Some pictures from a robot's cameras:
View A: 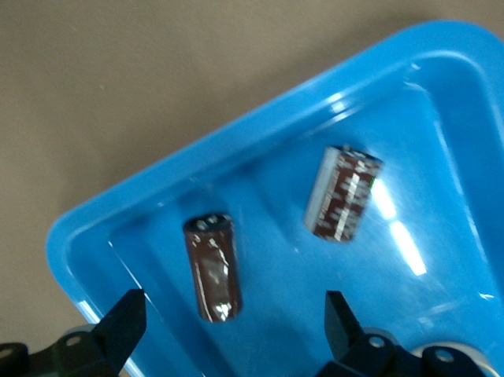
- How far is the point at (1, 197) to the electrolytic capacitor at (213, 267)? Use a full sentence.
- Between the point at (1, 197) and the electrolytic capacitor at (213, 267), the distance is 15.9 centimetres.
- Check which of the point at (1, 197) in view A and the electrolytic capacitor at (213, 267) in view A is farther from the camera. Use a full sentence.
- Of the point at (1, 197) in view A and the electrolytic capacitor at (213, 267) in view A, the one farther from the camera is the point at (1, 197) in view A.
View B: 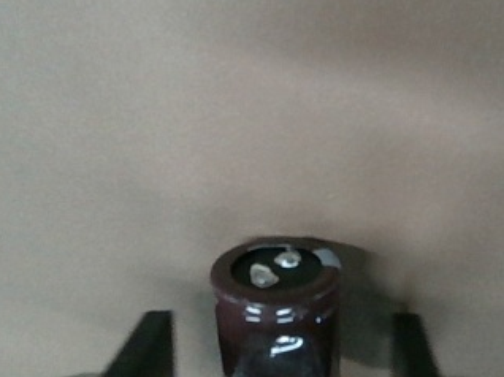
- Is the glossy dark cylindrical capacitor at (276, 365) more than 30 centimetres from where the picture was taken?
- No
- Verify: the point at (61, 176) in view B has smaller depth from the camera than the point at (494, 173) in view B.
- No
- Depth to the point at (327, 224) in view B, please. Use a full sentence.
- The distance from the camera to the point at (327, 224) in view B is 15.2 centimetres.
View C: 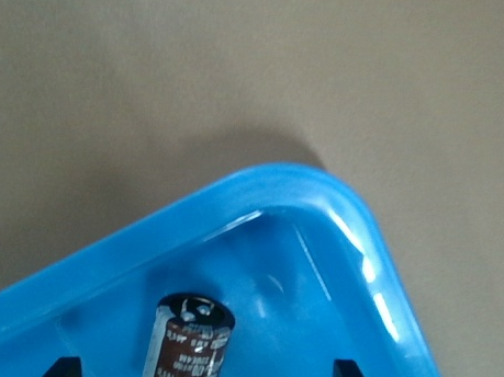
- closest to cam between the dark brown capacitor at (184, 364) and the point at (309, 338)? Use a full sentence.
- Of the two, the dark brown capacitor at (184, 364) and the point at (309, 338), the one nearest the camera is the dark brown capacitor at (184, 364).
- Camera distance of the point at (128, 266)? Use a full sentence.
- Along the camera's viewing axis, the point at (128, 266) is 13.7 centimetres out.
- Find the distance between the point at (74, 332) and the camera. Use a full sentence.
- Measured from the camera, the point at (74, 332) is 17.0 centimetres away.
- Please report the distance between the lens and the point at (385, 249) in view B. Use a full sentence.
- The point at (385, 249) in view B has a depth from the camera of 15.0 centimetres.
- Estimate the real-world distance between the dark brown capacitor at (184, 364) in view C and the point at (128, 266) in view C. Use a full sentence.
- The straight-line distance between the dark brown capacitor at (184, 364) in view C and the point at (128, 266) in view C is 4.2 centimetres.
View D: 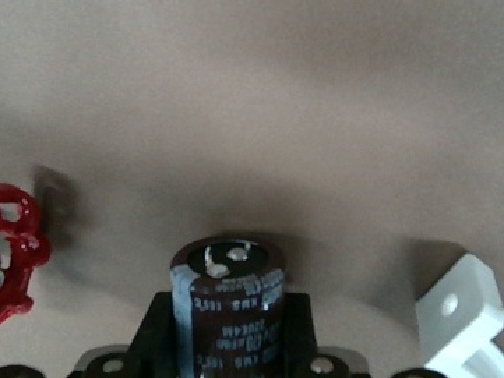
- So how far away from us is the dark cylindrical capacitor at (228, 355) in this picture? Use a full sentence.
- In camera coordinates, the dark cylindrical capacitor at (228, 355) has a depth of 13.4 centimetres.
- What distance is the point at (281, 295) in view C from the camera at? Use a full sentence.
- The z-distance from the camera to the point at (281, 295) in view C is 17.5 centimetres.
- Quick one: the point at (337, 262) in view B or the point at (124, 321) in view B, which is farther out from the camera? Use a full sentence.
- Of the point at (124, 321) in view B and the point at (337, 262) in view B, the one with the larger depth is the point at (124, 321) in view B.
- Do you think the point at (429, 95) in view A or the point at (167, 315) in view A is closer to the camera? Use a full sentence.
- Of the point at (429, 95) in view A and the point at (167, 315) in view A, the shallower in depth is the point at (429, 95) in view A.
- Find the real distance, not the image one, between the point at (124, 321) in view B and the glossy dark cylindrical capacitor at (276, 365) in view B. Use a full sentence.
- The 3D distance between the point at (124, 321) in view B and the glossy dark cylindrical capacitor at (276, 365) in view B comes to 5.9 centimetres.
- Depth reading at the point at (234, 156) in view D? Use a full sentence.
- Measured from the camera, the point at (234, 156) in view D is 15.0 centimetres away.
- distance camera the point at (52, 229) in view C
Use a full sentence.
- The z-distance from the camera to the point at (52, 229) in view C is 16.4 centimetres.
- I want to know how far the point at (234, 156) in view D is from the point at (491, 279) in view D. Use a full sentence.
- The distance from the point at (234, 156) in view D to the point at (491, 279) in view D is 7.5 centimetres.
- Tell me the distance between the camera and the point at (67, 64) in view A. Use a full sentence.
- The distance from the camera to the point at (67, 64) in view A is 17.5 centimetres.
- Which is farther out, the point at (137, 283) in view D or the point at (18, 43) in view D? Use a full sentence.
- Looking at the point at (137, 283) in view D and the point at (18, 43) in view D, the one further back is the point at (137, 283) in view D.
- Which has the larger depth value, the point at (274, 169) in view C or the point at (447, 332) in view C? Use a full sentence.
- Comparing the point at (274, 169) in view C with the point at (447, 332) in view C, the object at greater depth is the point at (447, 332) in view C.
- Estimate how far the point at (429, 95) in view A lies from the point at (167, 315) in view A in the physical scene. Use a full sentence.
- In the real scene, the point at (167, 315) in view A and the point at (429, 95) in view A are separated by 21.4 centimetres, point to point.
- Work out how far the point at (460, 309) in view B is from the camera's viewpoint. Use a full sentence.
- In camera coordinates, the point at (460, 309) in view B has a depth of 15.1 centimetres.
